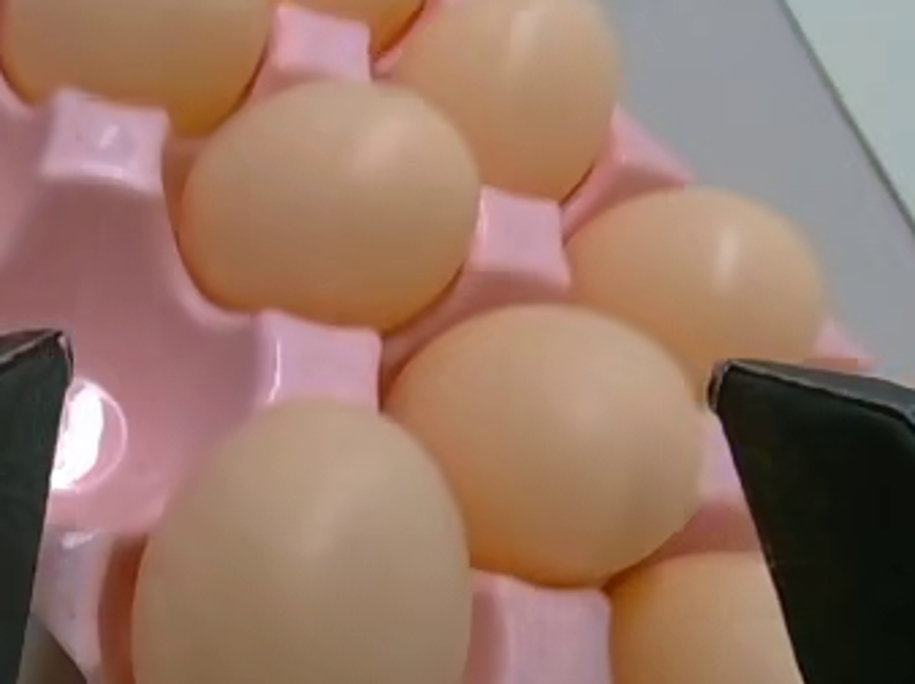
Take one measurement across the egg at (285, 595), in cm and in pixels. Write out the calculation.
Actual size ≈ 3.7 cm
Edge pixels: (140, 572), (470, 625)
Size in the image = √((470 − 140)² + (625 − 572)²) = 334 px
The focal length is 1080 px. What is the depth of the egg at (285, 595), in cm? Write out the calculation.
Distance = focal length × actual size ÷ size in the image = 1080 × 3.7 ÷ 334 = 12.0 cm
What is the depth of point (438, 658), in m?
0.115
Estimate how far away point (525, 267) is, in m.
0.164
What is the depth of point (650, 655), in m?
0.134
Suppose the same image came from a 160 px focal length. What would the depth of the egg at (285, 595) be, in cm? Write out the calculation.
Distance = focal length × actual size ÷ size in the image = 160 × 3.7 ÷ 334 = 1.8 cm
